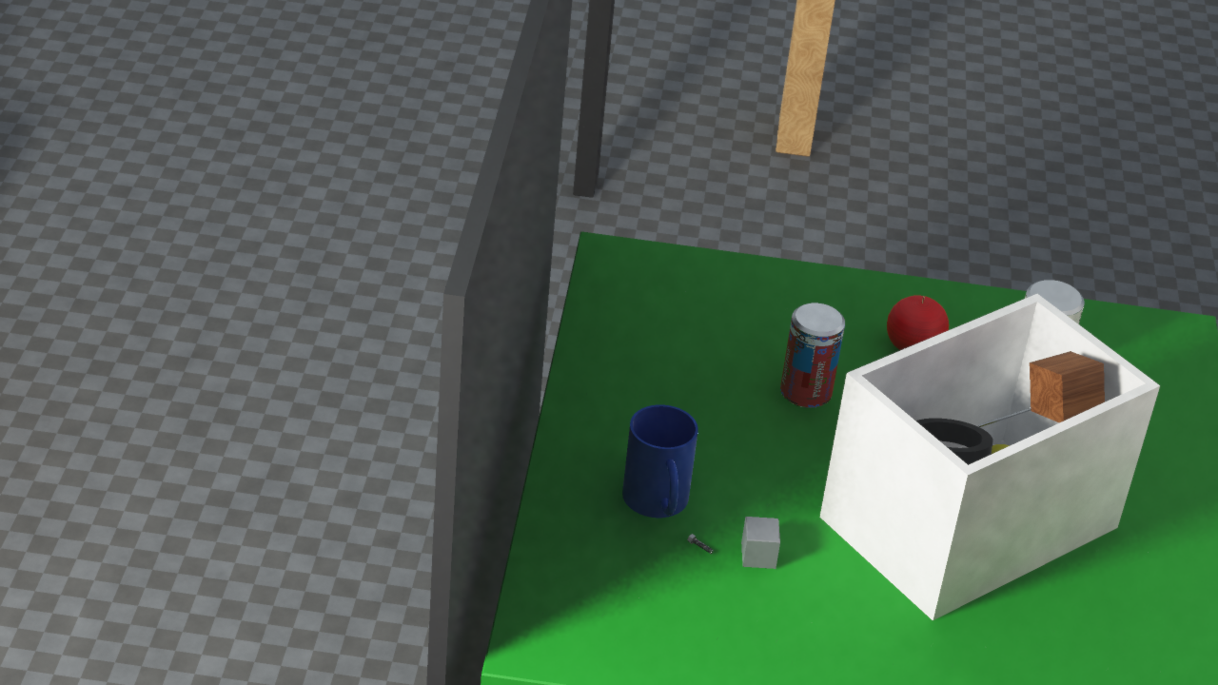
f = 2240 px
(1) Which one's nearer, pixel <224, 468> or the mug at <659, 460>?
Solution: The mug at <659, 460>
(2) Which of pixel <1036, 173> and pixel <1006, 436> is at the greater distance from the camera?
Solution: Pixel <1036, 173>
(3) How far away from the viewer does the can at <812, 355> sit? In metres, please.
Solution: 2.8 m
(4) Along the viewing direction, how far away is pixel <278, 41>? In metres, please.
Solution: 4.8 m
